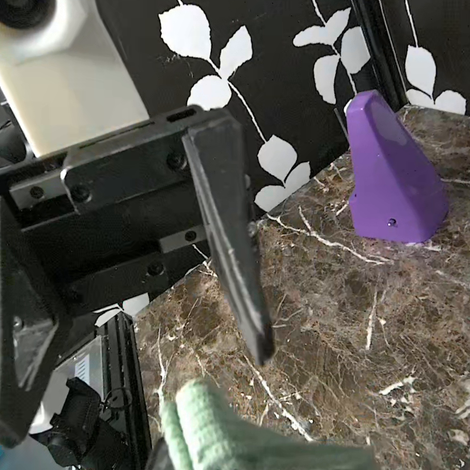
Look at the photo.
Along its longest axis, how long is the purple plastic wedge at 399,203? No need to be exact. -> 6 inches.
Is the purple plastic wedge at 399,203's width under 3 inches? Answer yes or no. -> No.
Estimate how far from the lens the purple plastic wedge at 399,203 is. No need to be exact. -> 20 inches.
